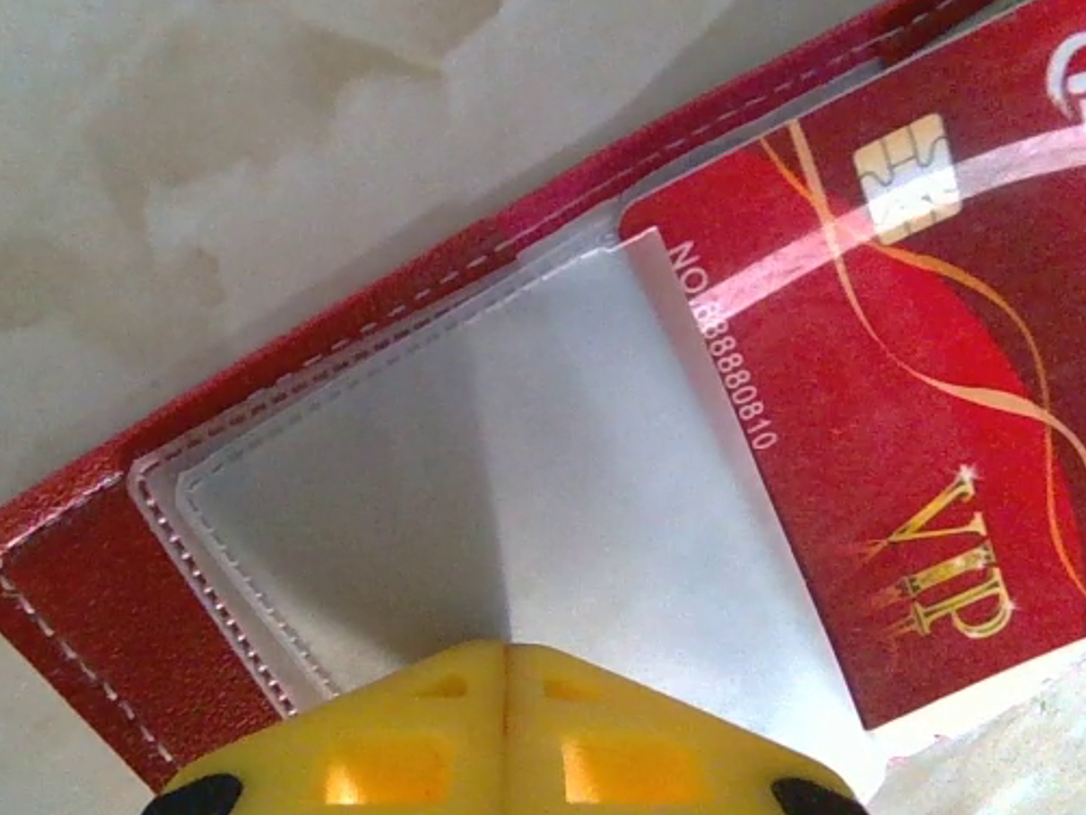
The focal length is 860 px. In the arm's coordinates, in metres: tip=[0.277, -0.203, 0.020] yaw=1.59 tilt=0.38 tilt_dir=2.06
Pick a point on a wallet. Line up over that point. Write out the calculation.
Wallet: at (59, 577)
Where the gripper would land: (484, 650)
Offset right in the image: about -0.044 m
Offset up in the image: about 0.018 m
Image right, in the arm's axes = (cos(yaw), sin(yaw)) = (cos(1.59), sin(1.59)) = (-0.019, 1.000)
Image up, in the arm's axes = (-sin(yaw), cos(yaw)) = (-1.000, -0.019)
Move = offset right * image right + offset up * image up = -0.044 * (-0.019, 1.000) + 0.018 * (-1.000, -0.019) = (-0.017, -0.044) m
New position = tip + move = (0.277, -0.203) + (-0.017, -0.044) = (0.260, -0.247) m
Length of the move = sqrt((-0.017)^2 + (-0.044)^2) = 0.047 m
Lined up before moving (within 0.02 m)? 0.047 >= 0.02, so no
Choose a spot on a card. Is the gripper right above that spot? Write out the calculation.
Card: at (926, 436)
Where the gripper would land: (484, 650)
Offset right in the image: about 0.049 m
Offset up in the image: about 0.026 m
Image right, in the arm's axes = (cos(yaw), sin(yaw)) = (cos(1.59), sin(1.59)) = (-0.019, 1.000)
Image up, in the arm's axes = (-sin(yaw), cos(yaw)) = (-1.000, -0.019)
Move = offset right * image right + offset up * image up = 0.049 * (-0.019, 1.000) + 0.026 * (-1.000, -0.019) = (-0.027, 0.049) m
New position = tip + move = (0.277, -0.203) + (-0.027, 0.049) = (0.250, -0.154) m
Length of the move = sqrt((-0.027)^2 + 0.049^2) = 0.056 m
Lined up (within 0.02 m)? 0.056 >= 0.02, so no
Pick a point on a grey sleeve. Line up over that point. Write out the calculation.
Grey sleeve: at (536, 480)
Where the gripper would land: (484, 650)
Offset right in the image: about 0.004 m
Offset up in the image: about 0.023 m
Image right, in the arm's axes = (cos(yaw), sin(yaw)) = (cos(1.59), sin(1.59)) = (-0.019, 1.000)
Image up, in the arm's axes = (-sin(yaw), cos(yaw)) = (-1.000, -0.019)
Move = offset right * image right + offset up * image up = 0.004 * (-0.019, 1.000) + 0.023 * (-1.000, -0.019) = (-0.023, 0.004) m
New position = tip + move = (0.277, -0.203) + (-0.023, 0.004) = (0.254, -0.199) m
Length of the move = sqrt((-0.023)^2 + 0.004^2) = 0.023 m
Lined up before moving (within 0.02 m)? 0.023 >= 0.02, so no
